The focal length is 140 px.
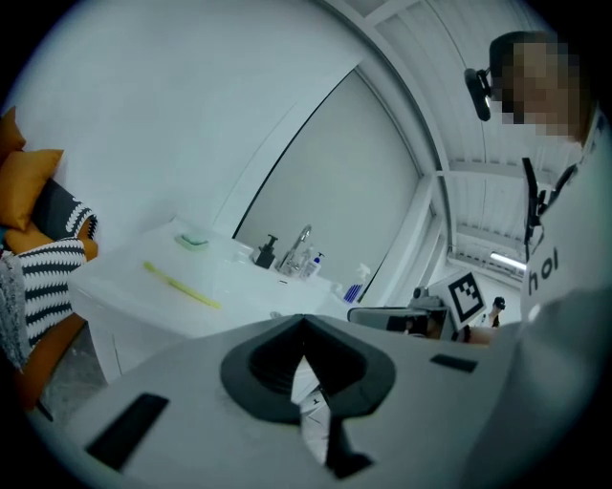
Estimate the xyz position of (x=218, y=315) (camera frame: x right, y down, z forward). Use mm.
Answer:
(-139, 116, 201)

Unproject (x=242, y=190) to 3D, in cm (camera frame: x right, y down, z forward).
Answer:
(-26.0, -22.8, 56.3)

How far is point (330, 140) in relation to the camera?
859 millimetres

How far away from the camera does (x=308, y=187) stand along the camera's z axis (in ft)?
2.915

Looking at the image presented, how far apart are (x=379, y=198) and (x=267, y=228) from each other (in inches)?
41.90

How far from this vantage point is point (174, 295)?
174 mm

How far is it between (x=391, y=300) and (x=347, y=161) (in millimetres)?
2133

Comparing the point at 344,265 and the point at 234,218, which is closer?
the point at 234,218

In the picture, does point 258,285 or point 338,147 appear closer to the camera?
point 258,285

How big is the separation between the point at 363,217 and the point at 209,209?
1.141 m

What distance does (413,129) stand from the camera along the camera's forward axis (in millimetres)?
1053

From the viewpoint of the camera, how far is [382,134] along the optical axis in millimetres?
1048

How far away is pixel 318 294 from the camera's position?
0.748 meters

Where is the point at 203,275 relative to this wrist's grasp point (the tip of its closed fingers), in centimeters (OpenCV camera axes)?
(-25.9, 2.4, 20.4)

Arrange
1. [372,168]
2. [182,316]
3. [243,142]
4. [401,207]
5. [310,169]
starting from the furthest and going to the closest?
1. [401,207]
2. [372,168]
3. [310,169]
4. [243,142]
5. [182,316]

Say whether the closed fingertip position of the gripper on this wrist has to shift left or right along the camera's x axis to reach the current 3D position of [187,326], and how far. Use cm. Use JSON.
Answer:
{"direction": "left", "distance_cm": 15.7}

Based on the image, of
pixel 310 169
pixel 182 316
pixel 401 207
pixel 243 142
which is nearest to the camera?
pixel 182 316

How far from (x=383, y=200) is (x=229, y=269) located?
141.5cm

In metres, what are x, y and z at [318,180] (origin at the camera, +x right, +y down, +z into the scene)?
(0.099, -0.428, 0.906)

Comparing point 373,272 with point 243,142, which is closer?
point 243,142

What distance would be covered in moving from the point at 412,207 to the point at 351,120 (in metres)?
1.291

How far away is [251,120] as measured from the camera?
0.487 m

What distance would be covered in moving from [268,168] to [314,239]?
575 millimetres

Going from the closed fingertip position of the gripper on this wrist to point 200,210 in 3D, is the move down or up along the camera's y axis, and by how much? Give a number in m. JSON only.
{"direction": "up", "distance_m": 0.190}

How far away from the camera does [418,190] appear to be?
5.048 feet

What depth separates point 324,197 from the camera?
96.3 centimetres

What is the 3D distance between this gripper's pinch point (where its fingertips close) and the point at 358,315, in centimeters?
11.3
